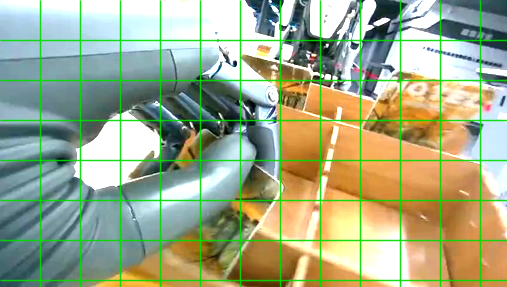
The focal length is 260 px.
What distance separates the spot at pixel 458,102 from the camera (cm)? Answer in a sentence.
From the viewpoint of this photo, the spot at pixel 458,102 is 15.9 cm away.

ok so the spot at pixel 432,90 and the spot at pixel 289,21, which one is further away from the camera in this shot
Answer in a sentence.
Between the spot at pixel 432,90 and the spot at pixel 289,21, the greater distance from the camera belongs to the spot at pixel 289,21.

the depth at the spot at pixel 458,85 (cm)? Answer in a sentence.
Along the camera's viewing axis, the spot at pixel 458,85 is 15.1 cm out.

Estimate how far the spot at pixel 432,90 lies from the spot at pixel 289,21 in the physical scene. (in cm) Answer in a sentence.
From the spot at pixel 289,21 to the spot at pixel 432,90 it is 205.5 cm.

